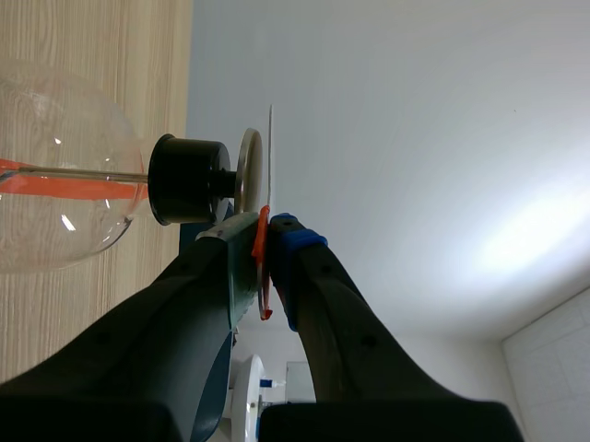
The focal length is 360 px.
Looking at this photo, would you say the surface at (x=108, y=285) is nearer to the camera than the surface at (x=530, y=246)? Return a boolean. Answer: true
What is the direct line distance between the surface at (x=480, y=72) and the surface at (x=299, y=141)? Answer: 62.5 centimeters
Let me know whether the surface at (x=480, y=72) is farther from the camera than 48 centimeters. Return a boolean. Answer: true
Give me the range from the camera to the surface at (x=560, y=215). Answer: 158.4 centimeters
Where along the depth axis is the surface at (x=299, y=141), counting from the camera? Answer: 132.9 centimeters
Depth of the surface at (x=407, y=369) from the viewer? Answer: 6.1 centimeters
